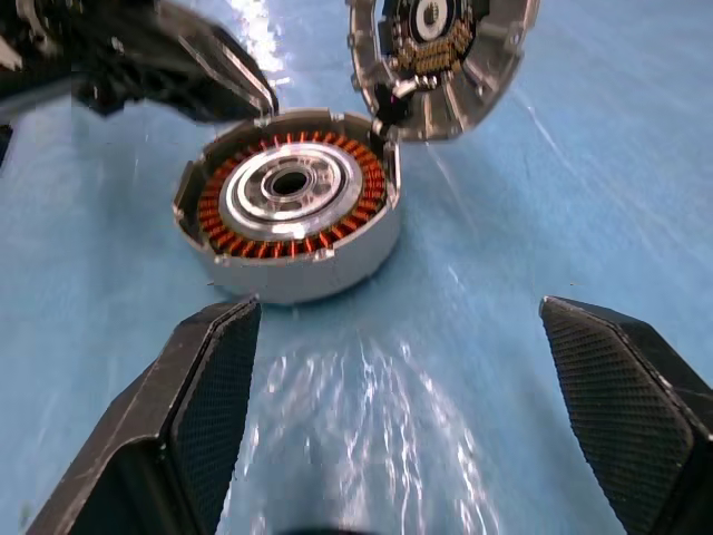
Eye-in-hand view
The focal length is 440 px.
* **closer to camera (pixel column 559, row 328 vs pixel column 370, row 333):** Pixel column 559, row 328.
* **pixel column 656, row 56 vs pixel column 453, row 288 farther:** Pixel column 656, row 56.
* **true distance pixel column 62, row 425 to pixel column 559, row 328:** 17.0 centimetres.
* **pixel column 402, row 204 range from camera:** 20.7 centimetres.
* **nearer item, pixel column 62, row 425 vs pixel column 172, row 70:** Pixel column 172, row 70.
